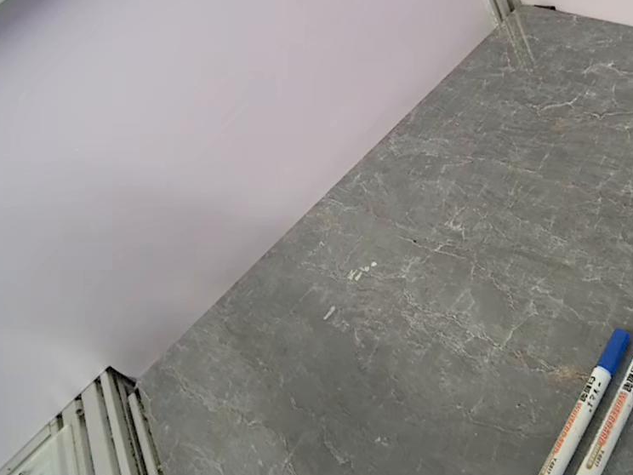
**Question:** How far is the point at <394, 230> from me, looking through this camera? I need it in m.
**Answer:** 0.651 metres

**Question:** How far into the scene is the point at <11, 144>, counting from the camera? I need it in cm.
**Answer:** 64.9 centimetres

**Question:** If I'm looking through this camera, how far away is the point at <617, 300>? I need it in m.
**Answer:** 0.441 metres

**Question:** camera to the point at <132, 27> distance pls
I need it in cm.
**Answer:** 64.5 centimetres

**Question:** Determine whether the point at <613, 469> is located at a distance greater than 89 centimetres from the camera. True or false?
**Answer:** false

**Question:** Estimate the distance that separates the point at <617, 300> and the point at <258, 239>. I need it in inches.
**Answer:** 18.7 inches

